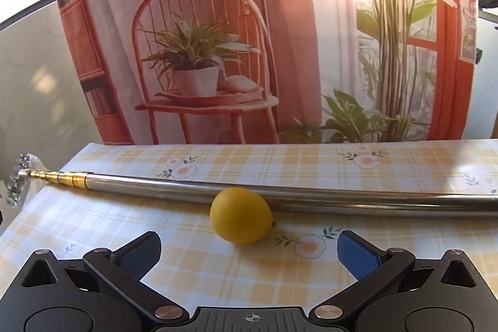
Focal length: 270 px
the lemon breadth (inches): 2.4
